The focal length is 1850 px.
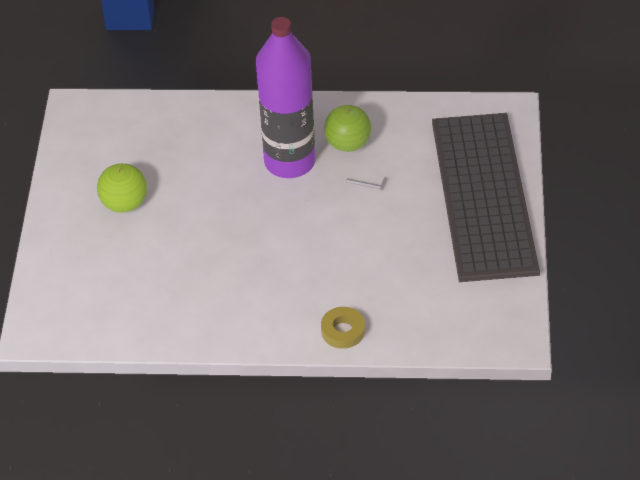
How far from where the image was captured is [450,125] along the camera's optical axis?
3149 mm

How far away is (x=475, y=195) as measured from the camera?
9.981ft

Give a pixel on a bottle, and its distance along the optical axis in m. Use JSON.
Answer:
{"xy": [286, 103], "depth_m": 2.969}

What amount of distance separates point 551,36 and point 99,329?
1862 millimetres

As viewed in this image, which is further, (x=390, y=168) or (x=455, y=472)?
(x=455, y=472)

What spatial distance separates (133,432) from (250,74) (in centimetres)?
104.1

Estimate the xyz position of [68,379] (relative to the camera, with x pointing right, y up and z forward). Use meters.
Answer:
(-0.516, -0.286, 3.790)

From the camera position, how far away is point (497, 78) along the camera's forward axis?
4.323 meters

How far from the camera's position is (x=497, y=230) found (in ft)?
9.813

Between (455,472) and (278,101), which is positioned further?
(455,472)

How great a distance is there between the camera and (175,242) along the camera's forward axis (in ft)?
9.904

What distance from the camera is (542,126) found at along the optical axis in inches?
166.02

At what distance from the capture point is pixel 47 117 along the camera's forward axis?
321.7cm

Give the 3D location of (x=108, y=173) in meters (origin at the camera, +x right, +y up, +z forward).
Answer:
(-0.347, 0.109, 3.024)

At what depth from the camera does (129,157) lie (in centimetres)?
314.7

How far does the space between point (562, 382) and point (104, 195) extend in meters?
1.170

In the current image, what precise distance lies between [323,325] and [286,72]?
0.406 metres
